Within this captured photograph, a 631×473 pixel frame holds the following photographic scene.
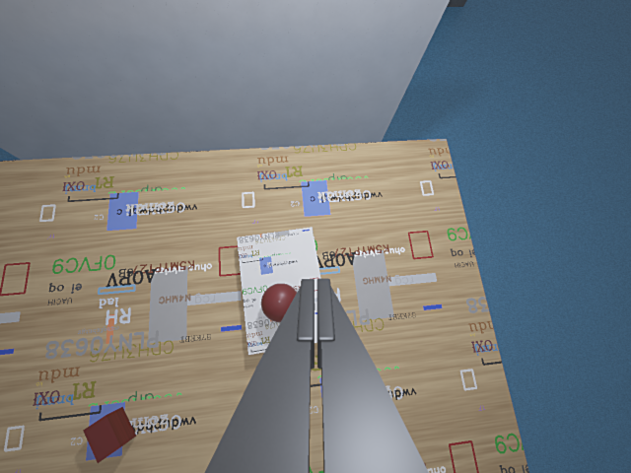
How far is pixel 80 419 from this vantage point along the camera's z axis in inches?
16.77

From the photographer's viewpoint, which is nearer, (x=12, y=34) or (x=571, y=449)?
(x=12, y=34)

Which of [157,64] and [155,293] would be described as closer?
[155,293]

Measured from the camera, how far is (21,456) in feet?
1.34

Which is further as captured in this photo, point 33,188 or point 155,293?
point 33,188

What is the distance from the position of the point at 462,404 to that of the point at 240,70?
79.2 centimetres

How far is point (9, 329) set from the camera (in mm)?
451

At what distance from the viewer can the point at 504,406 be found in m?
0.47

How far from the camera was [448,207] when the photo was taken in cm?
55.8

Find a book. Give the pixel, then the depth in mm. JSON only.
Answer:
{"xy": [269, 269], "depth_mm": 476}

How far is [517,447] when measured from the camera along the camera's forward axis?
1.490 feet

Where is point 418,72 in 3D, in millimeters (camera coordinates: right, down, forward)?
(541, -862, 1554)

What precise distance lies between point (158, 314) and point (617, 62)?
8.355ft

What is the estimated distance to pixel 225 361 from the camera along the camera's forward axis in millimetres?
460

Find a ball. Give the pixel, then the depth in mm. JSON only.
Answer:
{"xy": [277, 301], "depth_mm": 408}

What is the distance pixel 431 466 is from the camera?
0.44 m

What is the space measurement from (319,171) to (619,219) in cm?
165.3

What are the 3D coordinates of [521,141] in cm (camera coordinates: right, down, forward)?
(102.7, -47.5, 147.8)

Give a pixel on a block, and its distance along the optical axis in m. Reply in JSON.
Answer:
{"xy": [109, 434], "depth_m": 0.390}

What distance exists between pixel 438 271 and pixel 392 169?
0.21m
